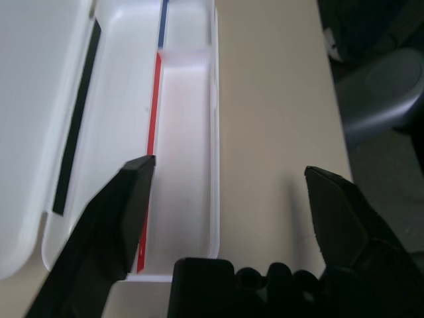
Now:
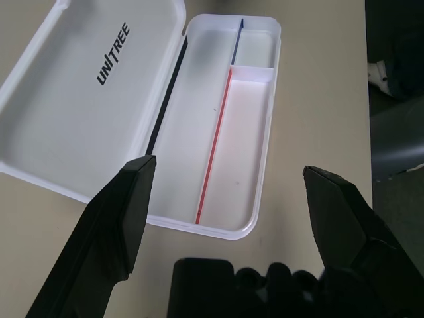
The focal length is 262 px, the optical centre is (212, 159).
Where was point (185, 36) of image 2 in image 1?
[94, 20]
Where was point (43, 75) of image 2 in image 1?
out of view
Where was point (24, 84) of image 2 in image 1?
out of view
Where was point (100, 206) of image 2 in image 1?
on the gripper
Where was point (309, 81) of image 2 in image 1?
[258, 56]
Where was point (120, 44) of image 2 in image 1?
out of view
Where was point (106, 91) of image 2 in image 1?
out of view
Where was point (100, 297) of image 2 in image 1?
on the gripper
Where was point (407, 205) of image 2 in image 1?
[373, 166]
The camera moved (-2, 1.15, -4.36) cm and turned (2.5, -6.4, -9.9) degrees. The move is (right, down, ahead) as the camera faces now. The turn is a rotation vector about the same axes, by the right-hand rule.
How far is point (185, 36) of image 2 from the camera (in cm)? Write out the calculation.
Match in image 1: (94, 20)
Lens distortion: small
Corrected for the turn = (94, 20) rotated by (-2.5, 6.4, 9.9) degrees = (152, 24)
Parallax in x = 152 - 185 = -33 px
Pixels from centre = 152 - 212 = -60 px
Depth = (focal length * move right - pixels from centre * move ahead) / parallax = (262 * (-2) - (-60) * (-4.36)) / (-33) = (-524 - 261.6) / (-33) = -785.6 / (-33) = 23.8 cm
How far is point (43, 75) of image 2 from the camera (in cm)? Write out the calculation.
Match in image 1: out of view, so can't triangulate
Estimated depth ~ 13.6 cm
